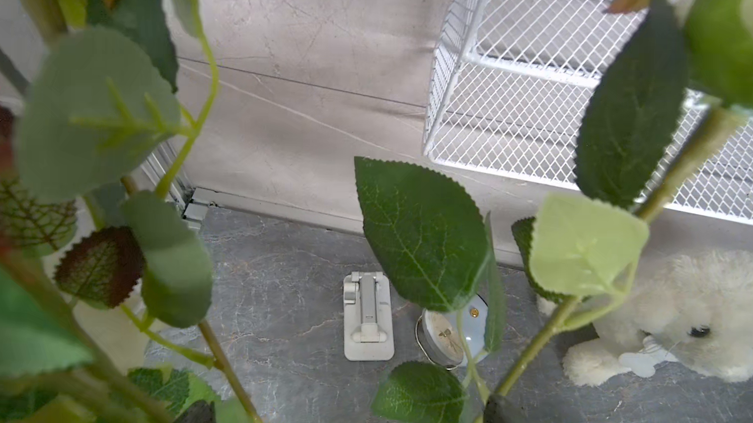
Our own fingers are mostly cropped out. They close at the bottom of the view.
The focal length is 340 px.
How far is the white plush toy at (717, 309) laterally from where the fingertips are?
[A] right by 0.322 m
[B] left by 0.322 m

[A]

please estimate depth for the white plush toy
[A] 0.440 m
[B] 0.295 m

[B]

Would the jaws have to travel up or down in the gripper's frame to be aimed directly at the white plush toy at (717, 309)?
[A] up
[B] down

[B]

